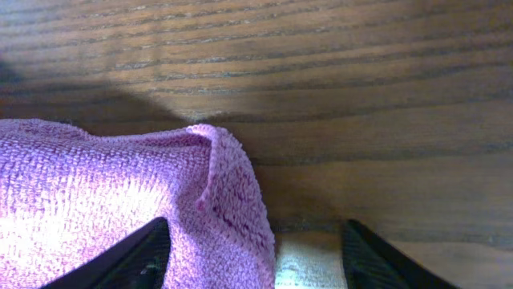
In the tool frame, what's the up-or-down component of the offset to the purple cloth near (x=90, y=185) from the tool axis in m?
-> Up by 0.017 meters.
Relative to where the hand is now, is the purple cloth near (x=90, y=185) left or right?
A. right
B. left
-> B.
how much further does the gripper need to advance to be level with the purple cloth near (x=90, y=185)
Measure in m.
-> 0.008 meters.
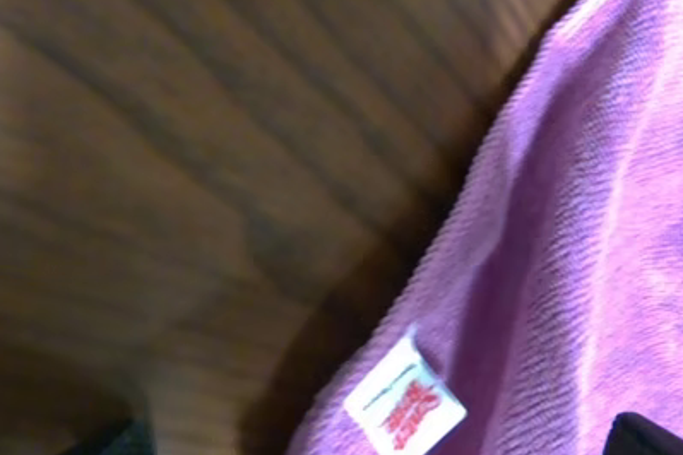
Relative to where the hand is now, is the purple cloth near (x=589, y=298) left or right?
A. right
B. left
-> A.
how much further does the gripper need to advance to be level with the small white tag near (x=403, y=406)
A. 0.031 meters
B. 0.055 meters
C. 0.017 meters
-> A.
